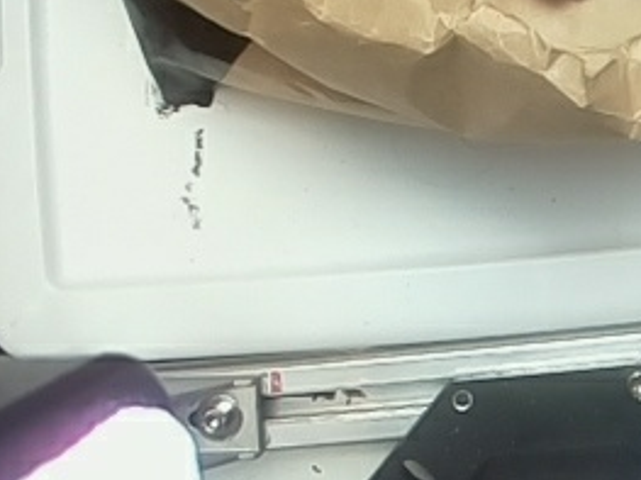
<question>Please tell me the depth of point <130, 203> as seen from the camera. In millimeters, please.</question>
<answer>307 mm</answer>
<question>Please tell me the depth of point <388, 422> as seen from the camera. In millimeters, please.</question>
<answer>299 mm</answer>
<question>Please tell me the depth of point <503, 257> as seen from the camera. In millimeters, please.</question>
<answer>281 mm</answer>
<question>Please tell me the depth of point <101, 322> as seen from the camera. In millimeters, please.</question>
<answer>312 mm</answer>
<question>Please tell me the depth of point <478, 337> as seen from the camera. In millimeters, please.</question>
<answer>287 mm</answer>
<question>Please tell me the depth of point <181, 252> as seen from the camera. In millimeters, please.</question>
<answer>304 mm</answer>
